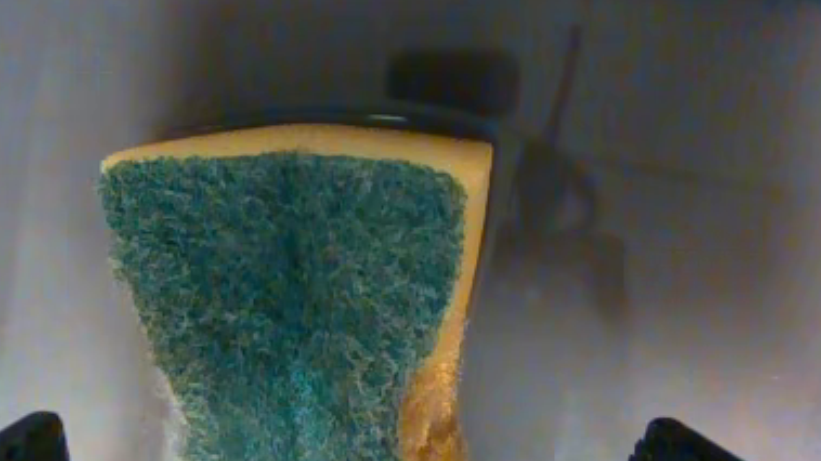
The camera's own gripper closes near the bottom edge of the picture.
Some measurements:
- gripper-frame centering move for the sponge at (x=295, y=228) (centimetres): 1 left; 3 up
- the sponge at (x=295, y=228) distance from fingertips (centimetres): 3
